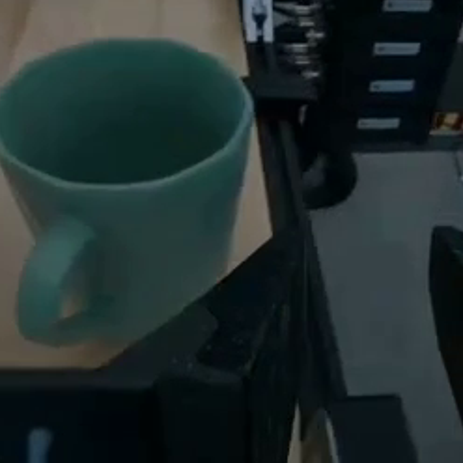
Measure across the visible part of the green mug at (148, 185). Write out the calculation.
Physical size: about 7.6 cm
Opposite edges: (20, 203), (243, 172)
Apparent size = sqrt((243 - 20)^2 + (203 - 172)^2) = 225 px
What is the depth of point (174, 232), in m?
0.212
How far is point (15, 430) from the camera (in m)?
0.035
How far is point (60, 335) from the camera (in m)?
0.212
